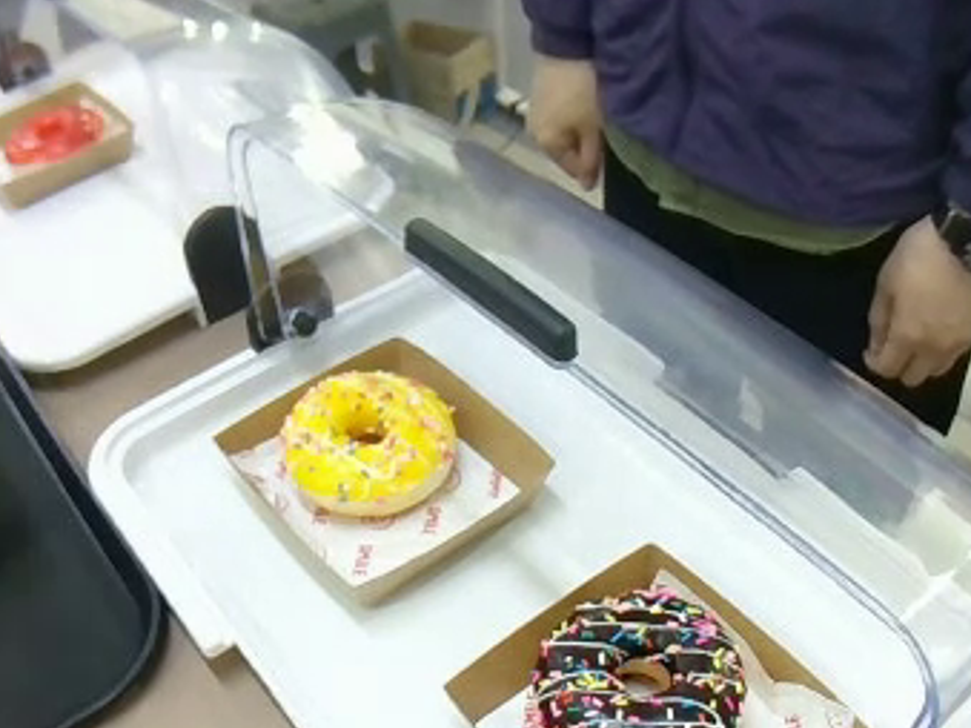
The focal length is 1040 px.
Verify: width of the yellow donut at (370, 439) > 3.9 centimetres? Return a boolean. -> True
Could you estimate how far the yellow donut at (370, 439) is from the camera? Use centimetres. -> 58.6 centimetres
